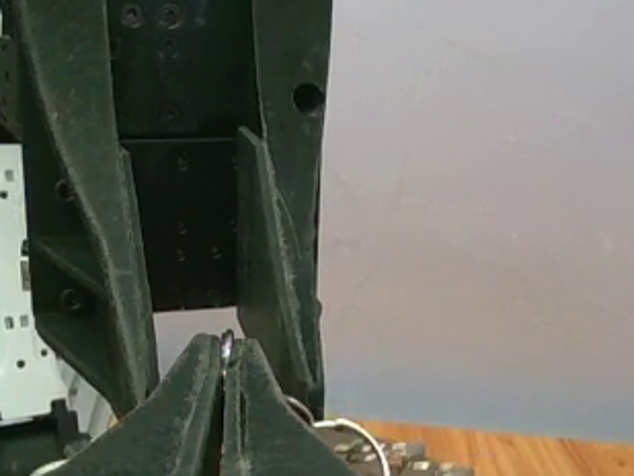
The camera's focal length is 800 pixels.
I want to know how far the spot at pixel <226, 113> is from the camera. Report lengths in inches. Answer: The range from the camera to the spot at pixel <226, 113> is 8.3 inches.
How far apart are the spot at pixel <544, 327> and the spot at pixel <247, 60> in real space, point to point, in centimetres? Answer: The vector from the spot at pixel <544, 327> to the spot at pixel <247, 60> has a length of 78.3 centimetres.
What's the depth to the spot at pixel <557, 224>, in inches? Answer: Along the camera's viewing axis, the spot at pixel <557, 224> is 34.5 inches out.
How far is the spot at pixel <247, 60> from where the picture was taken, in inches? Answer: From the viewpoint of this photo, the spot at pixel <247, 60> is 8.1 inches away.
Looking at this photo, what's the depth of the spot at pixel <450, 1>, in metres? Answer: The distance from the camera to the spot at pixel <450, 1> is 0.774 metres.
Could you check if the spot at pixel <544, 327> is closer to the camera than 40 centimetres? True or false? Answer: False.
